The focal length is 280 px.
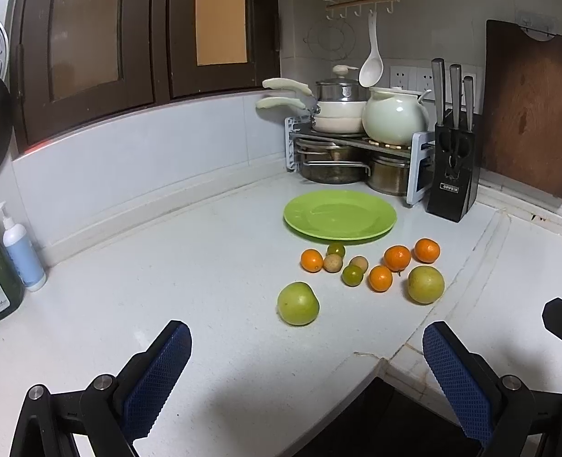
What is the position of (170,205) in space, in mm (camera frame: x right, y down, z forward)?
(-267, -56, 640)

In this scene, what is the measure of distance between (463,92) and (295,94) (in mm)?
486

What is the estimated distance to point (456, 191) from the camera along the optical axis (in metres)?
0.496

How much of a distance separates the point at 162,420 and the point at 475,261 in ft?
1.651

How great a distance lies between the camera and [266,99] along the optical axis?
683mm

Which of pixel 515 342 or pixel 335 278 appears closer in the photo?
pixel 515 342

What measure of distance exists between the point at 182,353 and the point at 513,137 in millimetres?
726

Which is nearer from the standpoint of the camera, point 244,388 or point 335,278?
point 244,388

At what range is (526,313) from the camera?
27.0 centimetres

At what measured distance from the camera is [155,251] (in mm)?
497

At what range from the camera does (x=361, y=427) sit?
0.882 ft

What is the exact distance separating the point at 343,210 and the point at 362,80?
0.352 m

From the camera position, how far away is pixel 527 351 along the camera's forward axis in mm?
220

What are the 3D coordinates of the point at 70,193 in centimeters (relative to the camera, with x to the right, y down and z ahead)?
(-45.9, -8.1, 48.1)

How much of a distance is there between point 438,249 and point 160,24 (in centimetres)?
78.1

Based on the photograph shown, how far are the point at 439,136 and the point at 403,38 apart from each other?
0.367 m

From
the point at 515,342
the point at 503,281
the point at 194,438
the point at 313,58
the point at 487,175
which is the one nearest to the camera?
the point at 194,438

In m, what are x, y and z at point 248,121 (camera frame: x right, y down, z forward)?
(-0.091, -0.288, 0.722)

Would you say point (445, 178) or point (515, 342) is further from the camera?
point (445, 178)

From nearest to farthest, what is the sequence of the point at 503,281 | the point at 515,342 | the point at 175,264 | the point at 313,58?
1. the point at 515,342
2. the point at 503,281
3. the point at 175,264
4. the point at 313,58

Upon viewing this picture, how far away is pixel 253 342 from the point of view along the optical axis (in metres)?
0.301

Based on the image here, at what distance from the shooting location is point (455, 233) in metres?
0.475

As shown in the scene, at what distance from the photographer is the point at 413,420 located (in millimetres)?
239
